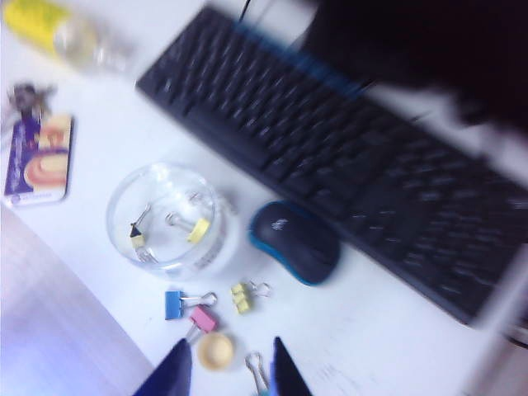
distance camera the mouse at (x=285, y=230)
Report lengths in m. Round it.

0.35m.

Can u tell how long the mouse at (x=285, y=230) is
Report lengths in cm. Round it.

9cm, roughly.

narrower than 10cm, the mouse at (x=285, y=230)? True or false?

True.

